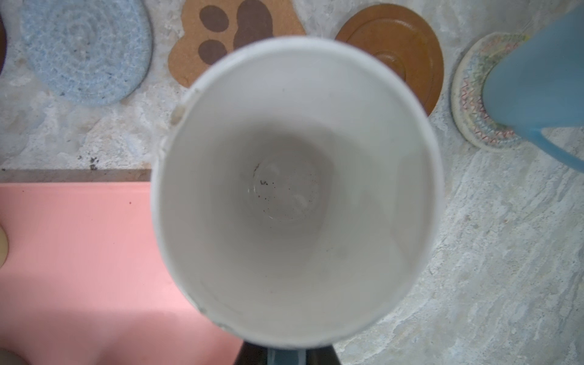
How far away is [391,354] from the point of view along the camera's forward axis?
22.5cm

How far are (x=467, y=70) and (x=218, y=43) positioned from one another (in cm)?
23.7

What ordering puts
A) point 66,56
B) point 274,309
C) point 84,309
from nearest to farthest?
1. point 274,309
2. point 66,56
3. point 84,309

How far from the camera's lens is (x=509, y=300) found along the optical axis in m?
0.23

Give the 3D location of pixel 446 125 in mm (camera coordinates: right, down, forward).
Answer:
(165, -66, 205)

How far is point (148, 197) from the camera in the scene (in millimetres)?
191

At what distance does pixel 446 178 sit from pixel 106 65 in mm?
334

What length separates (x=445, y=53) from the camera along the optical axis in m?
0.20

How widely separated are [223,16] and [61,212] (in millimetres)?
219

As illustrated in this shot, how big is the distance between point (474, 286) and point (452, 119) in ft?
0.56

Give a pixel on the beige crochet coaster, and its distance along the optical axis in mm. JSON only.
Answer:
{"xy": [471, 104], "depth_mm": 200}

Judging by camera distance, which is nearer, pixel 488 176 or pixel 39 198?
pixel 39 198

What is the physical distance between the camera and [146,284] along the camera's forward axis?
0.20m

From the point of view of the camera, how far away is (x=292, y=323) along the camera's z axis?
68 millimetres

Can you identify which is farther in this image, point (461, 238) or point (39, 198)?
point (461, 238)

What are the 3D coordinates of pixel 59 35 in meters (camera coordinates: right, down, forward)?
(-0.186, -0.128, 0.173)

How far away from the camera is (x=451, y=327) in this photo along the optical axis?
227 millimetres

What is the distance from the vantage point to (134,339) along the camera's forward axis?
0.669ft
